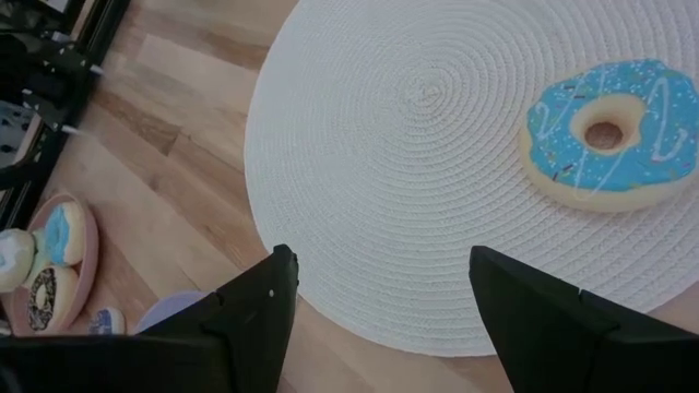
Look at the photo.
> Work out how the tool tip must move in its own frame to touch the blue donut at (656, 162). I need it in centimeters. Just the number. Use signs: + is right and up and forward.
[12.9, 1.4, 6.2]
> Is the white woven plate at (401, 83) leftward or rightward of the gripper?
right
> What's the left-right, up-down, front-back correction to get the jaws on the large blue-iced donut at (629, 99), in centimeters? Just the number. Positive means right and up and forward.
[12.7, 3.9, 8.5]
